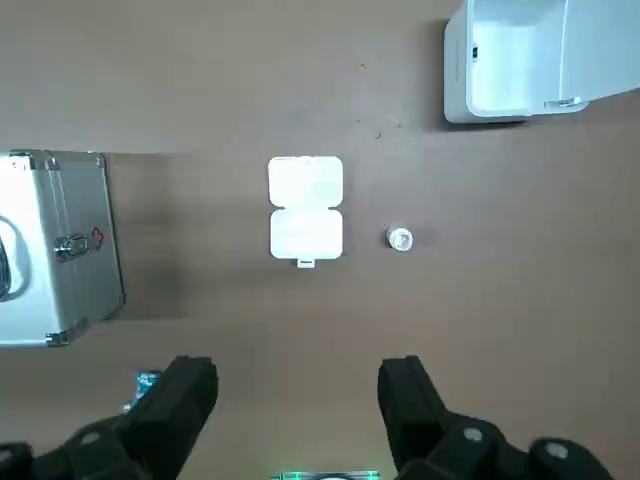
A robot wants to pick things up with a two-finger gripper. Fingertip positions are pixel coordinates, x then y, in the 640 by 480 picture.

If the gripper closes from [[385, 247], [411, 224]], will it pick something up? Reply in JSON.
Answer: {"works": true}

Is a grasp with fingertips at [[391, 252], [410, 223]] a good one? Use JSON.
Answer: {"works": true}

